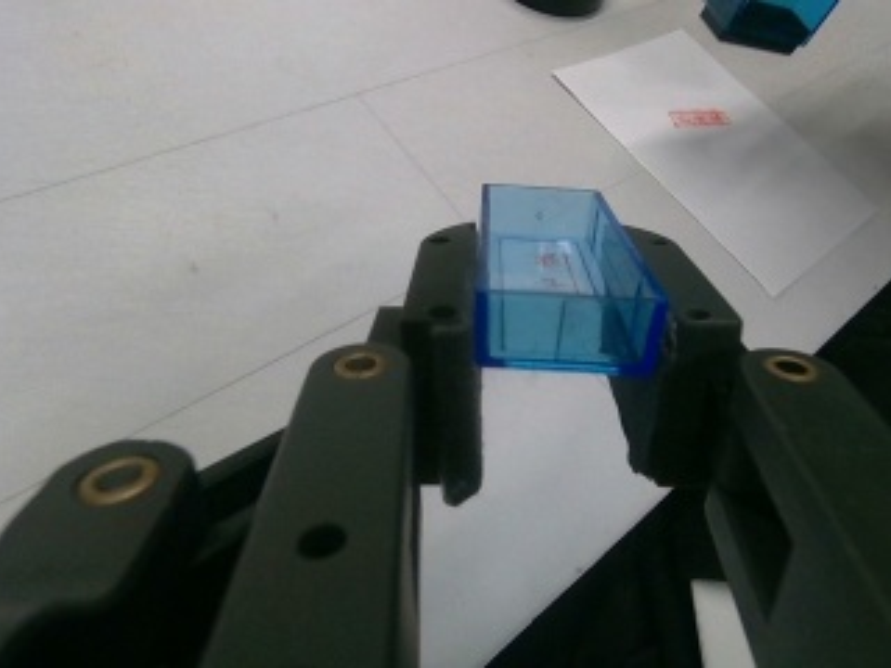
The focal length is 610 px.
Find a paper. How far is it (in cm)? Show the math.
Pixel: (725, 154)
Endpoints: (625, 51), (825, 253)
Size in the image = √((825 - 625)² + (253 - 51)²) = 284 px
True size ≈ 14.6 cm
Depth = focal length · true size / size in the image = 610 · 14.6 / 284 = 31.4 cm
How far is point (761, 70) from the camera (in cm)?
34.6
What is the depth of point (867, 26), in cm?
40.8
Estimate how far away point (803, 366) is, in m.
0.08
